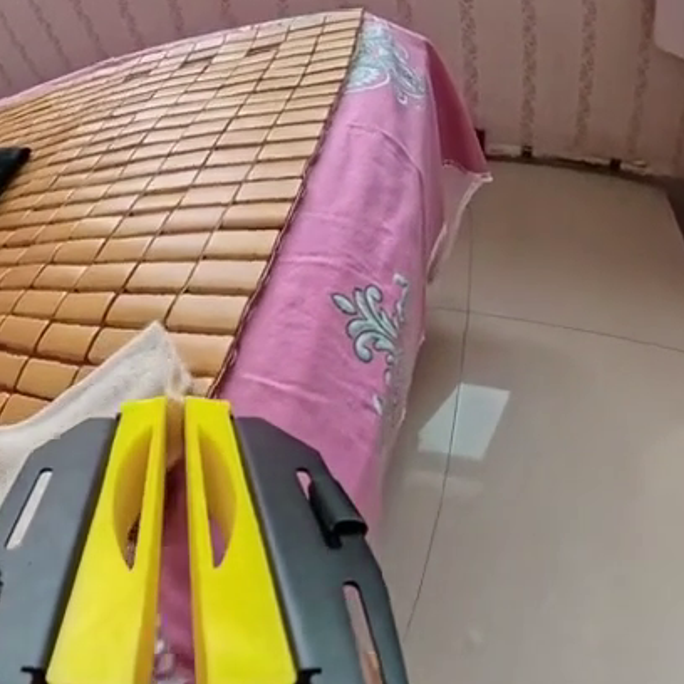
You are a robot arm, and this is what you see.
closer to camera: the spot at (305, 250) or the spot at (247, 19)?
The spot at (305, 250).
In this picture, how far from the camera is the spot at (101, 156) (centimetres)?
Around 44.7 centimeters.
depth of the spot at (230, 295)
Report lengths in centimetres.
Around 27.7 centimeters.
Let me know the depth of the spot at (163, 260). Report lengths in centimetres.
Around 31.0 centimeters.
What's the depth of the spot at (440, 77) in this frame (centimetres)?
Around 67.7 centimeters.
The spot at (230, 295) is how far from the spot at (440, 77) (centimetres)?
Around 59.0 centimeters.
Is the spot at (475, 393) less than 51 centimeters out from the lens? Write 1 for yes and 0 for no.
0
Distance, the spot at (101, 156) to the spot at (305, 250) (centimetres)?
Around 30.6 centimeters.
